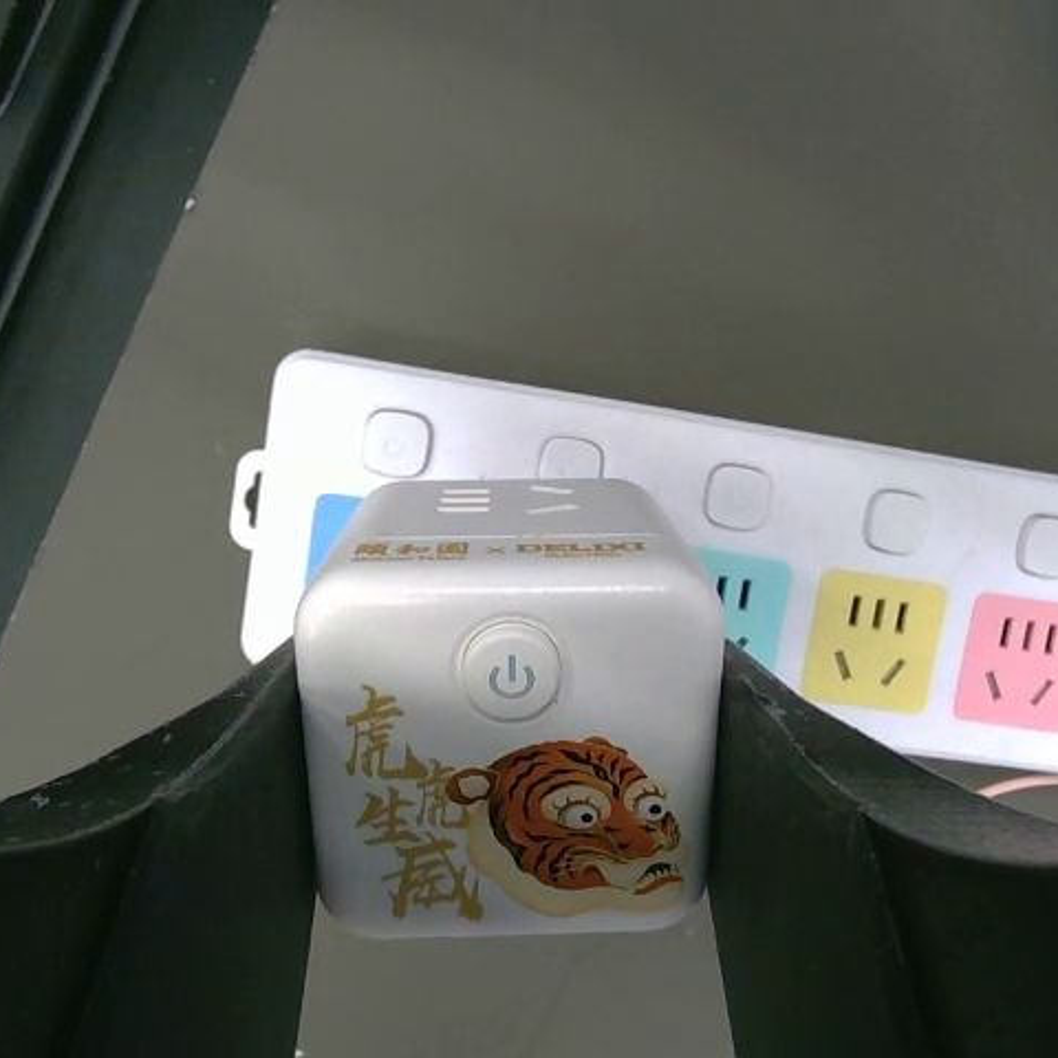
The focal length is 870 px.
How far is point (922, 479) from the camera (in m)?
0.22
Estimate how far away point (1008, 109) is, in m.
0.24
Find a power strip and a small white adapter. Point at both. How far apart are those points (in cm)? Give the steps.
Power strip: pixel (992, 616), depth ≈ 22.2 cm
Small white adapter: pixel (508, 640), depth ≈ 11.1 cm
Difference in the image plane ≈ 12.1 cm
Depth difference = 22.2 - 11.1 = 11.1 cm
Distance = √(difference in the image plane² + depth difference²) = √(12.1² + 11.1²) = 16.4 cm
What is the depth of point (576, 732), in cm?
11.3
